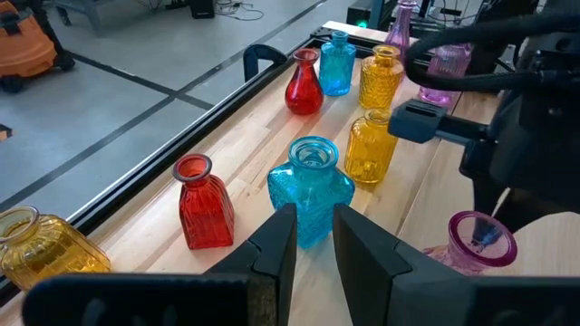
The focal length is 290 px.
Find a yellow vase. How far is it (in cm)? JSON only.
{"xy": [372, 140], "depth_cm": 36.1}
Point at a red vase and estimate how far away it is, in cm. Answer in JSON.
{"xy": [206, 207], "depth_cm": 29.8}
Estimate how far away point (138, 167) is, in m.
0.407
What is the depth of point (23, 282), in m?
0.240
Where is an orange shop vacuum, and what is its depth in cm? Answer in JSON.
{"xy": [33, 52], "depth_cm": 214.3}
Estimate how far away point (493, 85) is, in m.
0.161
